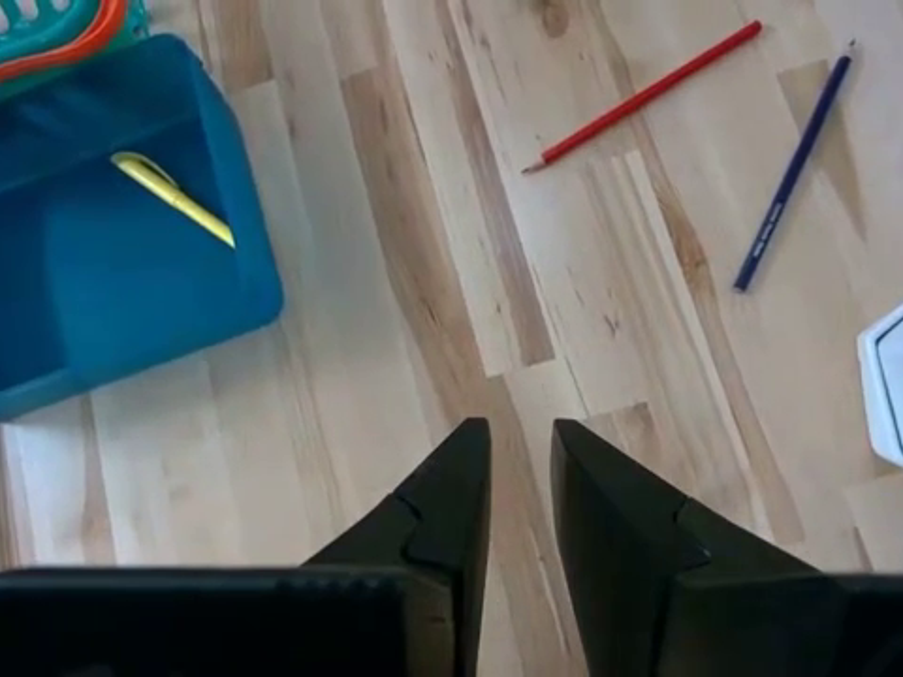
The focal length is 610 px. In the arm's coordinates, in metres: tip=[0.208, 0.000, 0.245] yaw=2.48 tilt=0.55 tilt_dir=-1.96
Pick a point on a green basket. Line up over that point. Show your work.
Green basket: pixel (46, 34)
Going straight down, the gripper lands at: (567, 453)
Error right in the image ≈ -0.289 m
Error up in the image ≈ 0.239 m
Image right, in the arm's axes = (cos(yaw), sin(yaw)) = (cos(2.48), sin(2.48)) = (-0.789, 0.614)
Image up, in the arm's axes = (-sin(yaw), cos(yaw)) = (-0.614, -0.789)
Move = error right * image right + error up * image up = -0.289 * (-0.789, 0.614) + 0.239 * (-0.614, -0.789) = (0.081, -0.366) m
New position = tip + move = (0.208, 0.000) + (0.081, -0.366) = (0.289, -0.366) m
Length of the move = sqrt(0.081^2 + (-0.366)^2) = 0.375 m
Lined up before moving (within 0.02 m)? 0.375 >= 0.02, so no
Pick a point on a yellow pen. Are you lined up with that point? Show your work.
Yellow pen: pixel (134, 162)
Going straight down, the gripper lands at: (567, 453)
Error right in the image ≈ -0.296 m
Error up in the image ≈ 0.203 m
Image right, in the arm's axes = (cos(yaw), sin(yaw)) = (cos(2.48), sin(2.48)) = (-0.789, 0.614)
Image up, in the arm's axes = (-sin(yaw), cos(yaw)) = (-0.614, -0.789)
Move = error right * image right + error up * image up = -0.296 * (-0.789, 0.614) + 0.203 * (-0.614, -0.789) = (0.109, -0.342) m
New position = tip + move = (0.208, 0.000) + (0.109, -0.342) = (0.317, -0.342) m
Length of the move = sqrt(0.109^2 + (-0.342)^2) = 0.359 m
Lined up (within 0.02 m)? 0.359 >= 0.02, so no
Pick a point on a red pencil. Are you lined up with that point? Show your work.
Red pencil: pixel (730, 44)
Going straight down, the gripper lands at: (567, 453)
Error right in the image ≈ 0.112 m
Error up in the image ≈ 0.258 m
Image right, in the arm's axes = (cos(yaw), sin(yaw)) = (cos(2.48), sin(2.48)) = (-0.789, 0.614)
Image up, in the arm's axes = (-sin(yaw), cos(yaw)) = (-0.614, -0.789)
Move = error right * image right + error up * image up = 0.112 * (-0.789, 0.614) + 0.258 * (-0.614, -0.789) = (-0.247, -0.135) m
New position = tip + move = (0.208, 0.000) + (-0.247, -0.135) = (-0.039, -0.135) m
Length of the move = sqrt((-0.247)^2 + (-0.135)^2) = 0.281 m
Lined up (within 0.02 m)? 0.281 >= 0.02, so no
